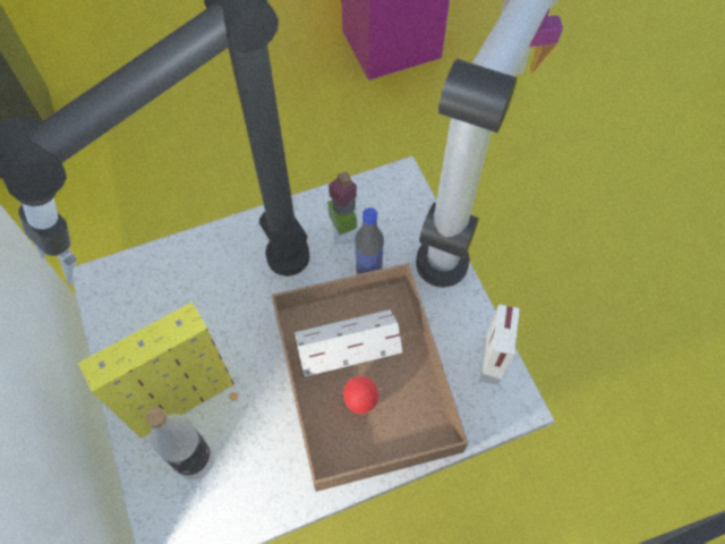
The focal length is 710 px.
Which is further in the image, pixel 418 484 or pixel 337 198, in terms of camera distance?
pixel 418 484

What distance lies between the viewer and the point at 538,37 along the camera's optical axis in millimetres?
1563

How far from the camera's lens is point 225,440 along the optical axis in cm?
141.8

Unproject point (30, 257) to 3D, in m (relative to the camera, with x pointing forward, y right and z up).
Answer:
(1.441, -0.673, 0.029)

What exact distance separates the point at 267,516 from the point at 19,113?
1.844 meters

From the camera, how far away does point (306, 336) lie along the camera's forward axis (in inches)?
56.83

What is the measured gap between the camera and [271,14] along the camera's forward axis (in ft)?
3.167

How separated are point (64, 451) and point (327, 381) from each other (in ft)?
1.685

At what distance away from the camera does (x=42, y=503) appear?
1.042m

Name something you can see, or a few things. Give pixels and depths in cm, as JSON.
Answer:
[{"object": "box", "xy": [500, 345], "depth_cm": 132.1}, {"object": "bottle", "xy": [369, 244], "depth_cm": 145.1}]

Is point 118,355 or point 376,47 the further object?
point 376,47

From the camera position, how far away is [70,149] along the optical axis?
3.080 feet

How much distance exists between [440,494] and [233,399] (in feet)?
3.196

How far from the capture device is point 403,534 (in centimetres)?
212.4

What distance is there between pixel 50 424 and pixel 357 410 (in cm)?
55.3

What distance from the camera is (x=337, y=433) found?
142.2 cm

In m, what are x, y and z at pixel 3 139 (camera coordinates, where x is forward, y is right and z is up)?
(0.915, -0.461, 0.170)

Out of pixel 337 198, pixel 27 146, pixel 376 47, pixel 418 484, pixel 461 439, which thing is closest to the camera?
pixel 27 146
